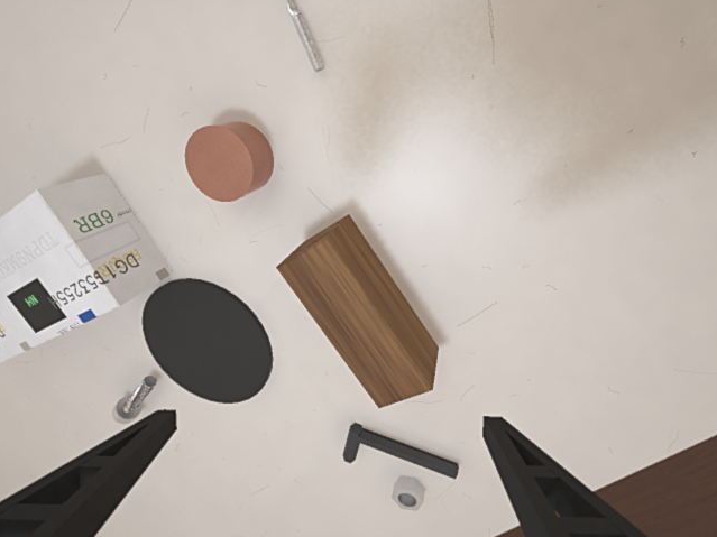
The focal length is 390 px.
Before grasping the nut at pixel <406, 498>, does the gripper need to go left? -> no
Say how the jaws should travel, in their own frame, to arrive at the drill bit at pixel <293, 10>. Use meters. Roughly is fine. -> 0.03 m left, 0.14 m up, 0.10 m forward
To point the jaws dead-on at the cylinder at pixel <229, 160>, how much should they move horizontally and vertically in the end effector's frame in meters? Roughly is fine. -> 0.06 m left, 0.07 m up
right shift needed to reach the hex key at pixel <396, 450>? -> yes
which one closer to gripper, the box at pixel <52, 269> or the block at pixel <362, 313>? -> the block
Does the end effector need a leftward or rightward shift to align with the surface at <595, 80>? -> right
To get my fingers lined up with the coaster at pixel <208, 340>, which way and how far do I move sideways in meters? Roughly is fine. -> 0.10 m left
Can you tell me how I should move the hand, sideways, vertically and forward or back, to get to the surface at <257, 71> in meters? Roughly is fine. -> 0.05 m left, 0.12 m up, 0.11 m forward
